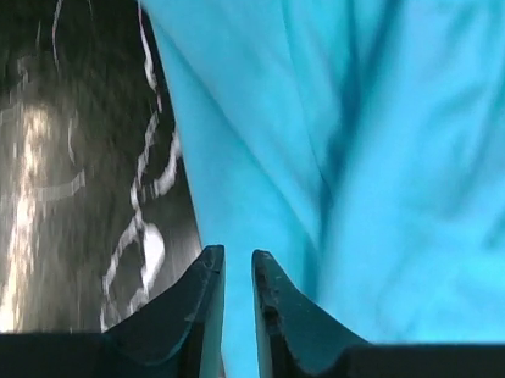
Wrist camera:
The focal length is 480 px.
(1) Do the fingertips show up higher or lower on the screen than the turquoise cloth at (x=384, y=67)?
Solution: lower
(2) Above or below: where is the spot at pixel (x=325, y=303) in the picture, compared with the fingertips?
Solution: below
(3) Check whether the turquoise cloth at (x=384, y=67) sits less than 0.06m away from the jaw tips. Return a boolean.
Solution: false
